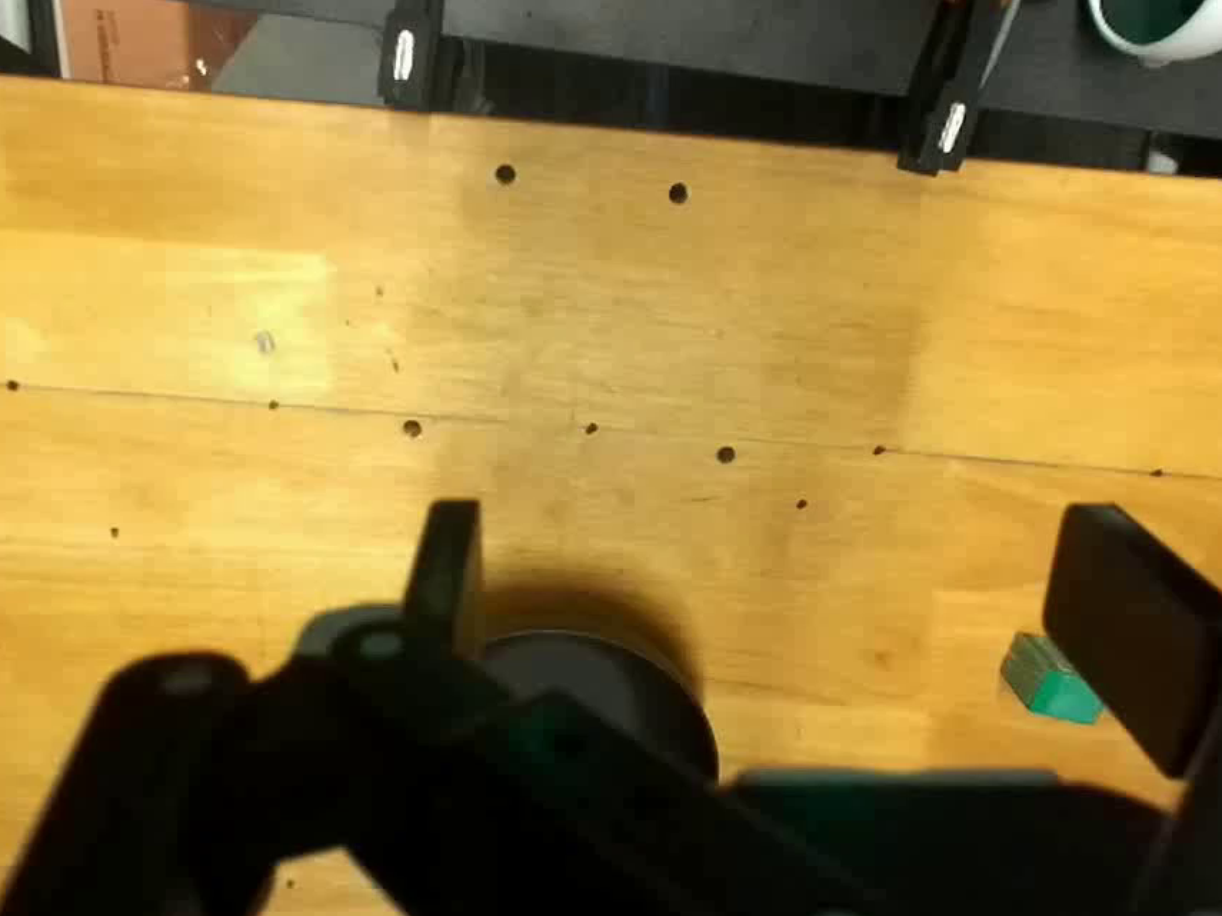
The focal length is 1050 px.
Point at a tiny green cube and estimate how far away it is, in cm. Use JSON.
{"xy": [1044, 679], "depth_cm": 54.9}
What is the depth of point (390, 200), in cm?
49.0
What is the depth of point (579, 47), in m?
0.48
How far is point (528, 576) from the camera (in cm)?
54.8
